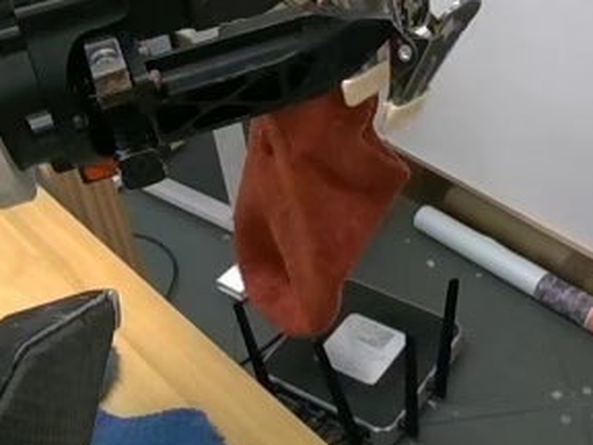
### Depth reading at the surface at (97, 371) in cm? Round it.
10 cm

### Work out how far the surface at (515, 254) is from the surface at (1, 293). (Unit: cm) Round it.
95 cm

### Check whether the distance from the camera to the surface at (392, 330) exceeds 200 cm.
No

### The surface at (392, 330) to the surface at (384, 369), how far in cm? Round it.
7 cm

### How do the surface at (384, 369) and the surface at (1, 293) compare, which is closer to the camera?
The surface at (1, 293)

